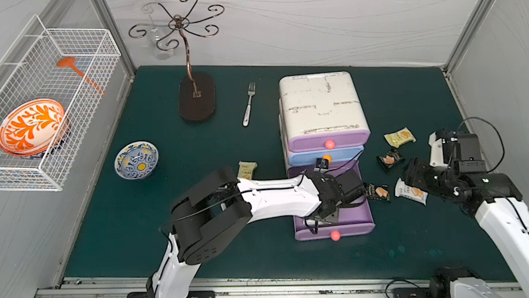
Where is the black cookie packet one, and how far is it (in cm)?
(385, 163), 98.0 cm
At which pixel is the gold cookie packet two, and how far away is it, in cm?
(396, 139), 102.9 cm
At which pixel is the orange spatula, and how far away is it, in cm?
(65, 61), 78.9 cm
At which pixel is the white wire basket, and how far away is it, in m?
(47, 104), 0.647 m
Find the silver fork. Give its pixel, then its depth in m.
(251, 90), 1.171 m
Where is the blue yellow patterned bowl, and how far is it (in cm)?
(136, 160), 97.6 cm
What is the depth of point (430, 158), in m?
0.744
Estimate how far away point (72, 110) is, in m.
0.631
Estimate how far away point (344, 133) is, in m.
0.799
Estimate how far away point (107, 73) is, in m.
0.766
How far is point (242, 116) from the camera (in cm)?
108.4
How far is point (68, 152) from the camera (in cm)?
61.7
